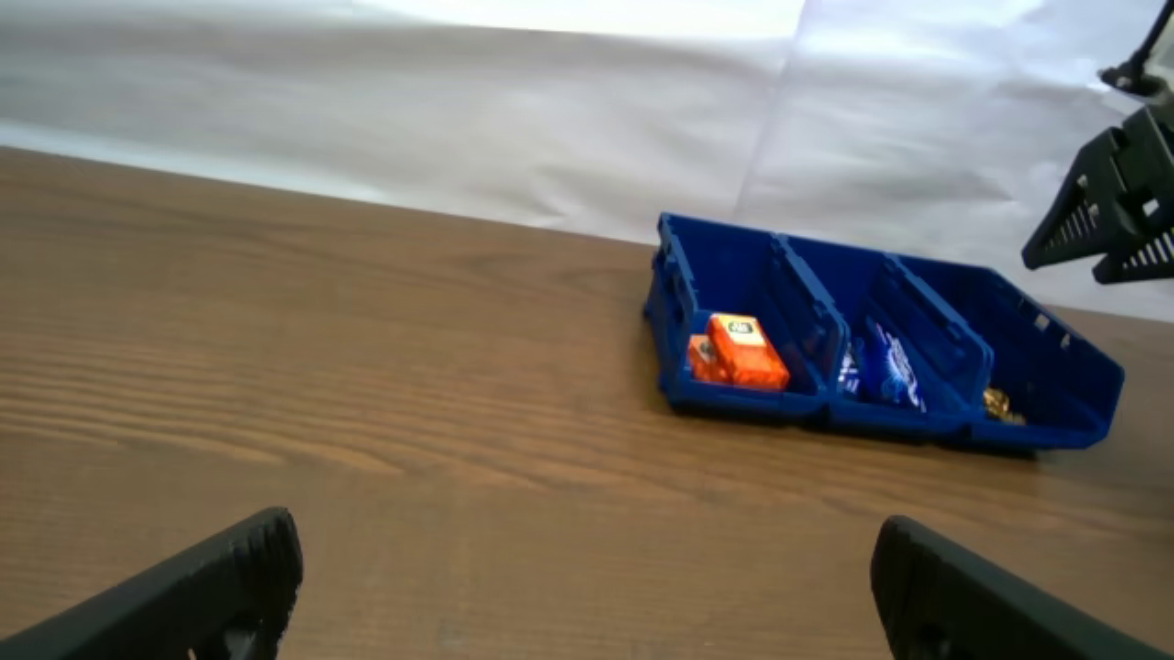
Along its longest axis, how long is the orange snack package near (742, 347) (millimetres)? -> 60 millimeters end to end.
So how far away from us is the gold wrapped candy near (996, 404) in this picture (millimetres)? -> Around 448 millimeters.
